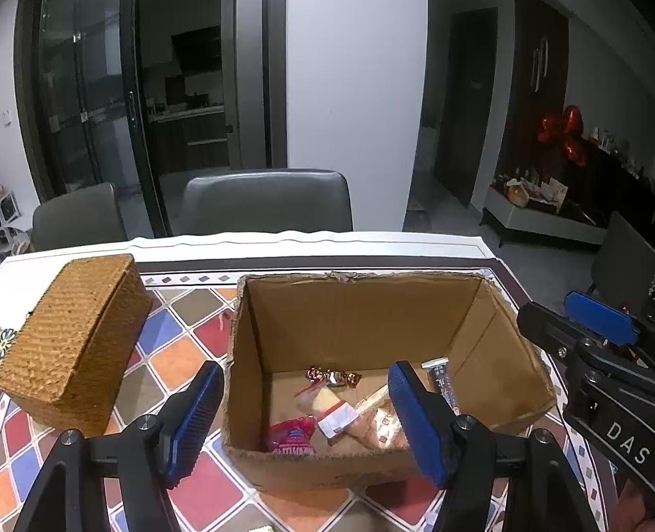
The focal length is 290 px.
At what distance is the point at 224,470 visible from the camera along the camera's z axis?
0.222 metres

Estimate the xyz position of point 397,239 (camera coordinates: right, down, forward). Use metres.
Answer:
(0.145, -0.055, 0.590)

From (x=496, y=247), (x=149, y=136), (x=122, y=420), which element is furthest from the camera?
(x=496, y=247)

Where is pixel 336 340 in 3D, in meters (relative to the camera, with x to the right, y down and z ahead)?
(0.010, 0.074, 0.286)

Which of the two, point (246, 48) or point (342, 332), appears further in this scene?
point (246, 48)

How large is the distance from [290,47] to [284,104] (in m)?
0.260

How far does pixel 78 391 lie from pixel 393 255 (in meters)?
0.540

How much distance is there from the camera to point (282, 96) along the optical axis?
104.7 cm

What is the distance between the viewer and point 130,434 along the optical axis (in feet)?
0.192

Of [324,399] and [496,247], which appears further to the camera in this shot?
[496,247]

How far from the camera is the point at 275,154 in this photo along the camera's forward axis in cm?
120.1

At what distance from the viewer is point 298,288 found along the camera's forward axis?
0.789 ft

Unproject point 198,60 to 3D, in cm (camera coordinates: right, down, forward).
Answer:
(-141.1, -241.8, 246.8)

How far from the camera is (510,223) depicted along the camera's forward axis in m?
1.908

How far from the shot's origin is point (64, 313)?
0.251m

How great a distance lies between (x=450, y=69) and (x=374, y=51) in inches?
93.69

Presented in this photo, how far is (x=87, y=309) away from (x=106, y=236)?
0.485m

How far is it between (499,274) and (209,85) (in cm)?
347.4

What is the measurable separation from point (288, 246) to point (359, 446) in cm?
38.7

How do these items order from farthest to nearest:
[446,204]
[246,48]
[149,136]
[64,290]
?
[446,204] → [149,136] → [246,48] → [64,290]

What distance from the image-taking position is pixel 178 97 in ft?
8.942

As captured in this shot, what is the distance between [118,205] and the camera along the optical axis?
2.036 feet

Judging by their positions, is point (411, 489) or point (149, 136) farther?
point (149, 136)
